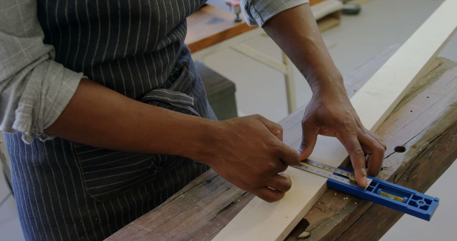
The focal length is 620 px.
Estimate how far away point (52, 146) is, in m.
1.052
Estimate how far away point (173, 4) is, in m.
1.019
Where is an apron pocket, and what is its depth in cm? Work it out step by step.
Location: (119, 170)
Edges: (81, 171), (178, 163)
Size in pixels = √((178 − 81)² + (171 − 163)²) = 97 px
True size ≈ 16.9 cm
Depth = focal length × true size / size in pixels = 620 × 16.9 / 97 = 108.0 cm
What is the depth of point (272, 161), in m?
0.962
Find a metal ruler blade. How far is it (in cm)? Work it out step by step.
Location: (327, 173)
Edges: (292, 166), (369, 184)
Size in pixels = √((369 − 292)² + (184 − 166)²) = 79 px
True size ≈ 13.5 cm
Depth = focal length × true size / size in pixels = 620 × 13.5 / 79 = 105.9 cm
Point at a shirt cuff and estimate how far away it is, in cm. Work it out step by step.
Location: (44, 98)
Edges: (22, 139), (62, 65)
Size in pixels = √((62 − 22)² + (139 − 65)²) = 84 px
True size ≈ 12.1 cm
Depth = focal length × true size / size in pixels = 620 × 12.1 / 84 = 89.3 cm
